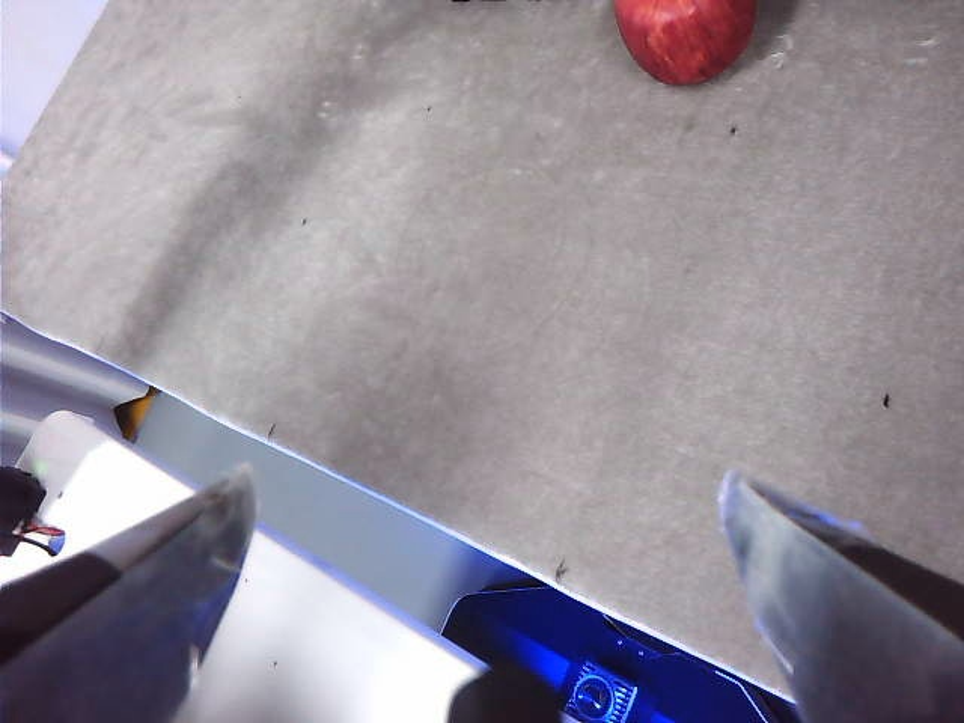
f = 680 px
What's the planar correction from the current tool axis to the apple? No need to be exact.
96 mm right, then 97 mm up
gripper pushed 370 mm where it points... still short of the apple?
no
